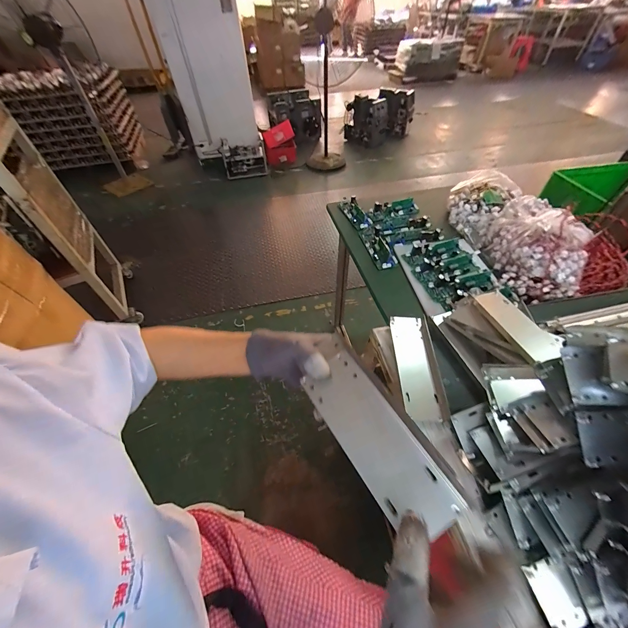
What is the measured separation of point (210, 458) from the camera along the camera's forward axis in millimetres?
1115

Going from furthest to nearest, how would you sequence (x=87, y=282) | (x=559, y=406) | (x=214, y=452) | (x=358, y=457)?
(x=87, y=282) → (x=214, y=452) → (x=559, y=406) → (x=358, y=457)

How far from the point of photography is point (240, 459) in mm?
1115

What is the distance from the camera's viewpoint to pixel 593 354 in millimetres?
319

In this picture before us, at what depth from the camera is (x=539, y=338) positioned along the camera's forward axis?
0.496 m

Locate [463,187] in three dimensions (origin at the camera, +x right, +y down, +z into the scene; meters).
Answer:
(0.495, -0.418, 0.929)

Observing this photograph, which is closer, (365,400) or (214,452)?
(365,400)

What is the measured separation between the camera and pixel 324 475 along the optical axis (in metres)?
1.067

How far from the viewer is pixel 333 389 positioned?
1.012 feet

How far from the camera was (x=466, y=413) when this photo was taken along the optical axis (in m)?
0.400

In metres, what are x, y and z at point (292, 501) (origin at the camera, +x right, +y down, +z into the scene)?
(-0.078, 0.672, 1.003)

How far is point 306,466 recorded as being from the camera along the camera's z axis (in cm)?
109.5

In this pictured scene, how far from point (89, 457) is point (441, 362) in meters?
0.513

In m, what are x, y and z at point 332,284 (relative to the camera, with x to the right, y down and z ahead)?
(0.111, -0.178, 1.713)

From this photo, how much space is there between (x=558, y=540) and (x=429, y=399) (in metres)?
0.200

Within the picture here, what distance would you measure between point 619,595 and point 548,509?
0.084m

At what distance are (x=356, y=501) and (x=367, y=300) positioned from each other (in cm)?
100.7

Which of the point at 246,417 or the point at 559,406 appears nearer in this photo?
the point at 559,406

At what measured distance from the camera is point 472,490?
1.258 feet

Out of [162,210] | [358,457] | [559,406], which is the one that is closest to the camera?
[358,457]

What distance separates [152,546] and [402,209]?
39.78 inches

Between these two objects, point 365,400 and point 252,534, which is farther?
point 252,534

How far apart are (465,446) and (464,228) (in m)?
0.668
